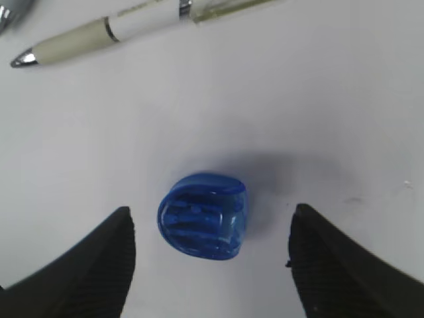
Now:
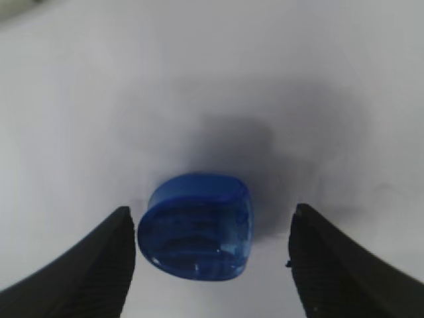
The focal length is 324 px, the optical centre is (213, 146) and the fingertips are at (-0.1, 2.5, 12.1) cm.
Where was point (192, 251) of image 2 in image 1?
[199, 232]
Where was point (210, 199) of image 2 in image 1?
[215, 189]
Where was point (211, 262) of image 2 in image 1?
[212, 243]
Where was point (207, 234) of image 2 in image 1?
[211, 220]
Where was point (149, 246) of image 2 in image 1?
[166, 225]
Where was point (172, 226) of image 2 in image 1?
[185, 210]
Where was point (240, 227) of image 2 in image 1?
[237, 215]
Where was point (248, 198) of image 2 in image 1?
[244, 194]
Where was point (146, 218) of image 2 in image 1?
[165, 200]
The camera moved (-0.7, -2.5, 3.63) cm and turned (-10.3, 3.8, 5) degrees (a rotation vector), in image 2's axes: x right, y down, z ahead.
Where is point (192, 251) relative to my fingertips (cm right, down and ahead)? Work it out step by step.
Same point in image 1: (199, 232)
Lens distortion: small
With the camera's turn undone = (199, 232) rotated by (10.3, -3.8, -5) degrees = (183, 174)
Parallax in y = 174 - 251 = -77 px
Pixels from centre = 174 - 146 = 28 px
Depth = (focal length · move down - pixels from centre · move ahead) / parallax = (324 · (-2.5) - 28 · 3.63) / (-77) = (-810 - 101.64) / (-77) = -911.64 / (-77) = 11.8 cm
Right of the camera = (x - centre x) · depth / focal length = (192 - 213) · 11.8 / 324 = -0.8 cm
Down from the camera = (y - centre y) · depth / focal length = (251 - 146) · 11.8 / 324 = 3.8 cm
Offset = (right, down, depth) - fingertips = (-0.8, 3.8, 11.8) - (-0.1, 2.5, 12.1) = (-0.7, 1.3, -0.3) cm
If I closed now, would that point be between the fingertips? maybe
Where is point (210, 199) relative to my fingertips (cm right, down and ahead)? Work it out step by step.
Same point in image 1: (215, 189)
Lens distortion: small
With the camera's turn undone = (215, 189) rotated by (10.3, -3.8, -5) degrees = (195, 131)
Parallax in y = 131 - 199 = -68 px
Pixels from centre = 131 - 146 = -15 px
Depth = (focal length · move down - pixels from centre · move ahead) / parallax = (324 · (-2.5) - (-15) · 3.63) / (-68) = (-810 - (-54.45)) / (-68) = -755.55 / (-68) = 11.1 cm
Right of the camera = (x - centre x) · depth / focal length = (210 - 213) · 11.1 / 324 = -0.1 cm
Down from the camera = (y - centre y) · depth / focal length = (199 - 146) · 11.1 / 324 = 1.8 cm
Offset = (right, down, depth) - fingertips = (-0.1, 1.8, 11.1) - (-0.1, 2.5, 12.1) = (0.0, -0.7, -1.0) cm
If I closed now, would that point be between the fingertips? maybe
